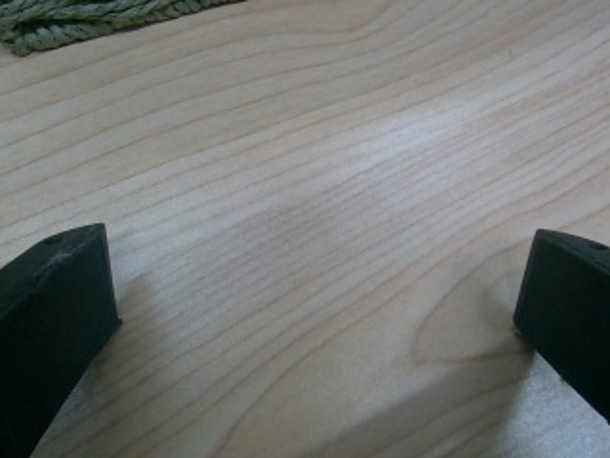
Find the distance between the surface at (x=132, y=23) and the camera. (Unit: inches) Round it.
Maybe 5 inches.
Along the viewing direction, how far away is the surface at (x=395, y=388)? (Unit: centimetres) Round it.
Its depth is about 9 centimetres.
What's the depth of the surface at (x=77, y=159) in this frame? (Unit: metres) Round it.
About 0.11 metres from the camera.
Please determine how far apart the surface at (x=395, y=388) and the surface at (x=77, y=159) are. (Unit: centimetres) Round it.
I'd say 10 centimetres.
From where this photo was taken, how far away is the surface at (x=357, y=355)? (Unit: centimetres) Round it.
9 centimetres.
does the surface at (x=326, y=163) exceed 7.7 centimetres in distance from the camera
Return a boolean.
true
